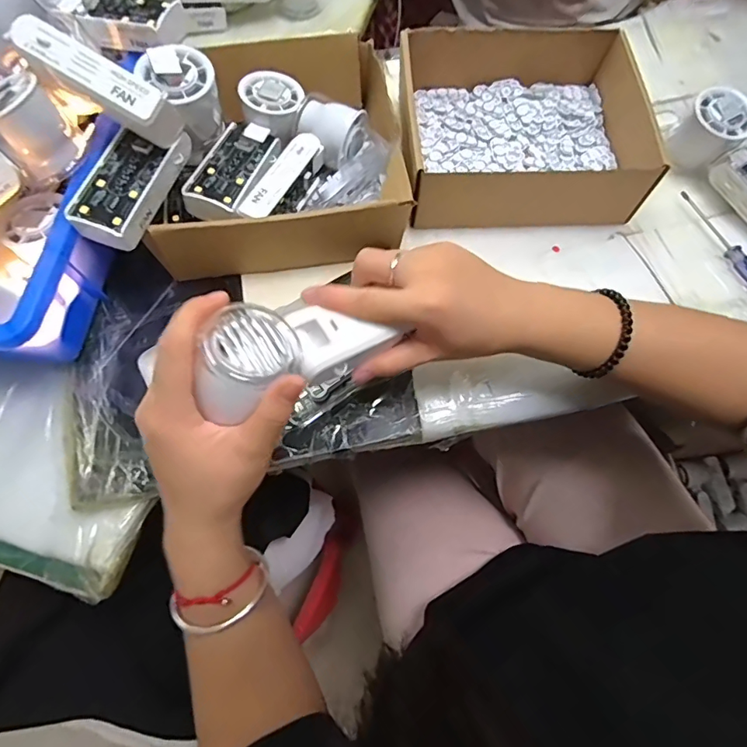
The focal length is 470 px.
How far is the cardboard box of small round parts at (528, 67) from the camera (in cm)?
44.0
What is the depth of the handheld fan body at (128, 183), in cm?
34.9
